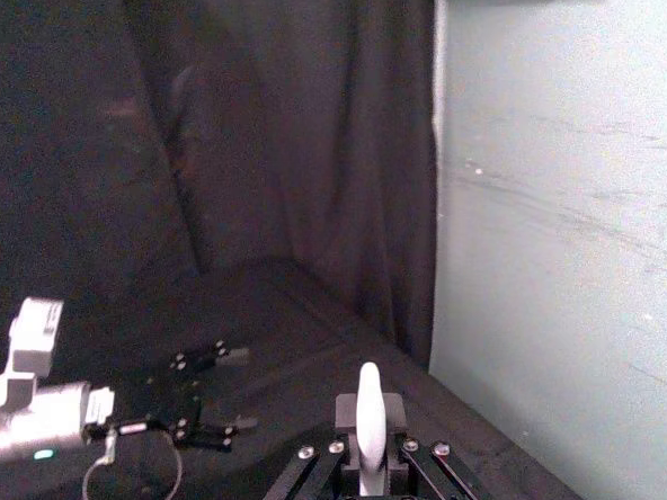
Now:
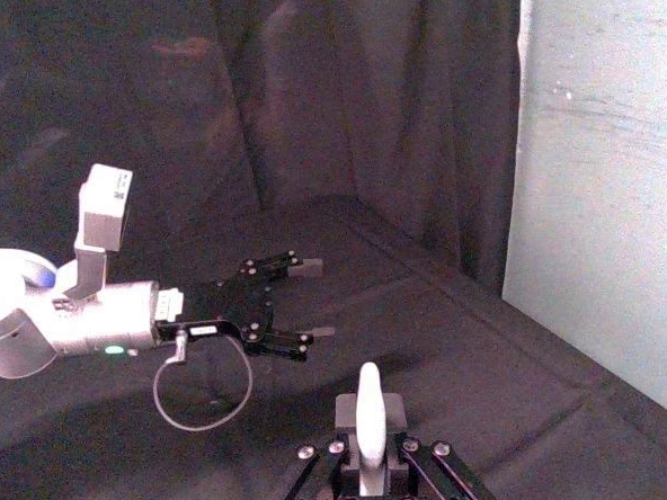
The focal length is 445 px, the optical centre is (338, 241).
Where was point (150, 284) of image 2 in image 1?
[81, 387]
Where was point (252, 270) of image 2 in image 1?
[182, 365]
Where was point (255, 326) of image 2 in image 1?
[182, 422]
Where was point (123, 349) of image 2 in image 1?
[52, 452]
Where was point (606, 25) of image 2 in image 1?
[507, 116]
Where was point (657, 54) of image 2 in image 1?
[546, 145]
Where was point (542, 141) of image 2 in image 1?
[460, 208]
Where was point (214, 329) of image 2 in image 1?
[144, 426]
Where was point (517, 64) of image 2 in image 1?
[434, 140]
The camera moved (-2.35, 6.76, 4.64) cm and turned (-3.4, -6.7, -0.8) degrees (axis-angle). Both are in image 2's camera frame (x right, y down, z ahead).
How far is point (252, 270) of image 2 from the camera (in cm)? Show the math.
Match in image 1: (182, 365)
Lens distortion: small
Corrected for the turn = (182, 365) rotated by (3.4, 6.7, 0.8) degrees = (239, 332)
Parallax in y = 332 − 270 = 62 px
Pixels from centre = 332 − 241 = 91 px
Depth = (focal length × move down − pixels from centre × move ahead) ÷ parallax = (445 × 6.76 − 91 × 4.64) ÷ 62 = (3008.2 − 422.24) ÷ 62 = 2585.96 ÷ 62 = 41.7 cm
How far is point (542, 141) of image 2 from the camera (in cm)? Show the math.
Match in image 1: (460, 208)
Lens distortion: small
Corrected for the turn = (460, 208) rotated by (3.4, 6.7, 0.8) degrees = (520, 182)
Parallax in y = 182 − 141 = 41 px
Pixels from centre = 182 − 241 = -59 px
Depth = (focal length × move down − pixels from centre × move ahead) ÷ parallax = (445 × 6.76 − (-59) × 4.64) ÷ 41 = (3008.2 − (-273.76)) ÷ 41 = 3281.96 ÷ 41 = 80.0 cm
